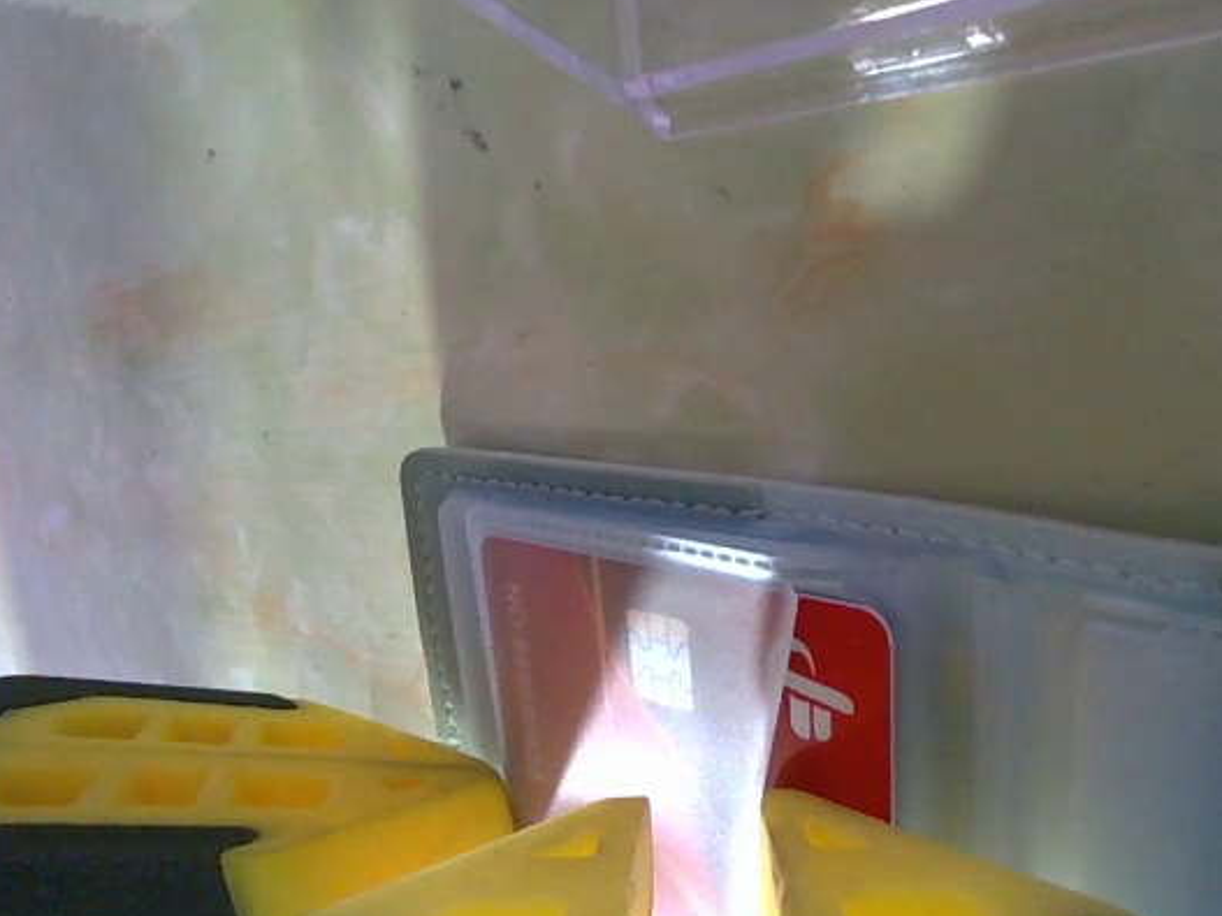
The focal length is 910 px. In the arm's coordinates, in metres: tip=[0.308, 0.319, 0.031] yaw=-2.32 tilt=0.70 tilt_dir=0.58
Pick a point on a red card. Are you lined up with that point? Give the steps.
Red card: at (835, 720)
Going straight down, the gripper lands at: (746, 801)
Gap right in the picture ≈ 0.010 m
Gap up in the picture ≈ 0.014 m
Picture right, in the arm's axes = (cos(yaw), sin(yaw)) = (cos(-2.32), sin(-2.32)) = (-0.681, -0.732)
Picture up, in the arm's axes = (-sin(yaw), cos(yaw)) = (0.732, -0.681)
Move = gap right × picture right + gap up × picture up = 0.010 × (-0.681, -0.732) + 0.014 × (0.732, -0.681) = (0.003, -0.017) m
Target = tip + move = (0.308, 0.319) + (0.003, -0.017) = (0.311, 0.302) m
Distance to move = √(0.003² + (-0.017)²) = 0.017 m
Lined up (within 0.02 m)? 0.017 < 0.02, so yes
